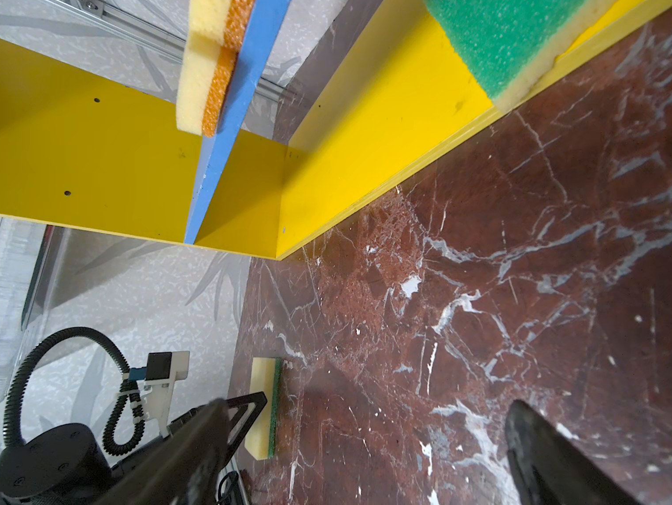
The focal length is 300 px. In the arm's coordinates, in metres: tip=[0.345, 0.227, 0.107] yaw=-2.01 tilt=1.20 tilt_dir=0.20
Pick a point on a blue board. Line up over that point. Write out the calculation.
Blue board: at (234, 116)
Going straight down, the gripper lands at: (529, 396)
Gap right in the image: about -0.072 m
Gap up in the image: about 0.148 m
Image right, in the arm's axes = (cos(yaw), sin(yaw)) = (cos(-2.01), sin(-2.01)) = (-0.425, -0.905)
Image up, in the arm's axes = (-sin(yaw), cos(yaw)) = (0.905, -0.425)
Move = gap right * image right + gap up * image up = -0.072 * (-0.425, -0.905) + 0.148 * (0.905, -0.425) = (0.165, 0.002) m
Target = tip + move = (0.345, 0.227) + (0.165, 0.002) = (0.510, 0.229) m
Length of the move = sqrt(0.165^2 + 0.002^2) = 0.165 m
Lined up to begin with (within 0.02 m)? 0.165 >= 0.02, so no
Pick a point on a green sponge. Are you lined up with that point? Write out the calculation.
Green sponge: at (511, 20)
Going straight down, the gripper lands at: (529, 396)
Gap right in the image: about 0.047 m (measured parallel to the ground, though from here the point appears left of the landing spot)
Gap up in the image: about 0.167 m
Image right, in the arm's axes = (cos(yaw), sin(yaw)) = (cos(-2.01), sin(-2.01)) = (-0.425, -0.905)
Image up, in the arm's axes = (-sin(yaw), cos(yaw)) = (0.905, -0.425)
Move = gap right * image right + gap up * image up = 0.047 * (-0.425, -0.905) + 0.167 * (0.905, -0.425) = (0.131, -0.114) m
Target = tip + move = (0.345, 0.227) + (0.131, -0.114) = (0.476, 0.113) m
Length of the move = sqrt(0.131^2 + (-0.114)^2) = 0.174 m
Lined up (within 0.02 m)? 0.174 >= 0.02, so no
